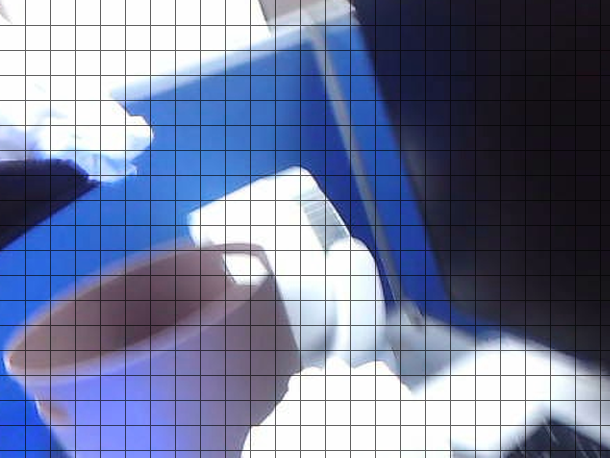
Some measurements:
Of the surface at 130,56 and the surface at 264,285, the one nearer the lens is the surface at 264,285.
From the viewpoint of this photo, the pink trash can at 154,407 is 0.395 meters away.
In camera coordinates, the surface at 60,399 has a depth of 0.396 meters.
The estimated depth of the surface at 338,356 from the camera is 0.674 meters.
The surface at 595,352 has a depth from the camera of 0.414 meters.
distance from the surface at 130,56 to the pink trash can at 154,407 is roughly 1.545 meters
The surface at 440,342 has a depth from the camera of 0.863 meters.
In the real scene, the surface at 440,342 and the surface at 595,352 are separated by 0.455 meters, point to point.
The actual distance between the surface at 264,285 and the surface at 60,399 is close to 0.147 meters.
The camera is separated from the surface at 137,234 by 0.803 meters.
